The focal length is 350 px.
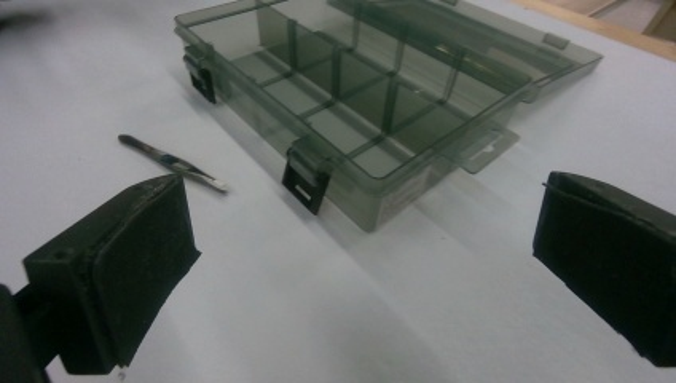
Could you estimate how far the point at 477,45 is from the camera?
297mm

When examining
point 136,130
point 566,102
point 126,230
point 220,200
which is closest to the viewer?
point 126,230

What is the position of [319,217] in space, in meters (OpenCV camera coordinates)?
(-0.009, 0.013, 0.178)

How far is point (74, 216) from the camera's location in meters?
0.174

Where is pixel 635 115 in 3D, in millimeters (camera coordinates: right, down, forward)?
(212, -55, 244)

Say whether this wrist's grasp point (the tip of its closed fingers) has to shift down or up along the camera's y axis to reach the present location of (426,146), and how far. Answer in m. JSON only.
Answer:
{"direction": "up", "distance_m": 0.035}

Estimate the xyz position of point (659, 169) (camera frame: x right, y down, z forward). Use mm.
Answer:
(195, -14, 208)

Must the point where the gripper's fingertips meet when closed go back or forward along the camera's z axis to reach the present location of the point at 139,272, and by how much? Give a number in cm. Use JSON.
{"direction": "back", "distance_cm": 4.6}

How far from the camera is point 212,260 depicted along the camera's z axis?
0.159 m

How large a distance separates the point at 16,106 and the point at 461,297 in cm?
30.2

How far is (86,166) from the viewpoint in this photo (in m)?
0.197

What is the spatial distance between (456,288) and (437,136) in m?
0.080

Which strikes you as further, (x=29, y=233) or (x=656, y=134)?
(x=656, y=134)

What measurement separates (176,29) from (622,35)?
436mm

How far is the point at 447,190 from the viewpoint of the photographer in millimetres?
193

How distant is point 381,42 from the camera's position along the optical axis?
0.885 feet

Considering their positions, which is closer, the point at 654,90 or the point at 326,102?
the point at 326,102

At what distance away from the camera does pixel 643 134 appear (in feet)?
0.755

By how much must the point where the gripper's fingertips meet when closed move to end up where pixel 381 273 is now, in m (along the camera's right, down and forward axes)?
(0.012, 0.029, 0.046)

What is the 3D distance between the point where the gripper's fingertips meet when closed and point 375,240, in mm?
60

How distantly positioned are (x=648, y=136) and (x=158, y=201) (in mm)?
294

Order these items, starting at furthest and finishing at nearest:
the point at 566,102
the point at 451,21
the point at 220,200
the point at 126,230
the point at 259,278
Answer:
the point at 451,21, the point at 566,102, the point at 220,200, the point at 259,278, the point at 126,230

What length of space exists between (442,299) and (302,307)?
6.1cm

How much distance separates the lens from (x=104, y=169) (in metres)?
0.195

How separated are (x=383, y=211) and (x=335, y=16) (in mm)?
221

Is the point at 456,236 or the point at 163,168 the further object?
the point at 163,168

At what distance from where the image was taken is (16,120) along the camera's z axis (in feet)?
0.731
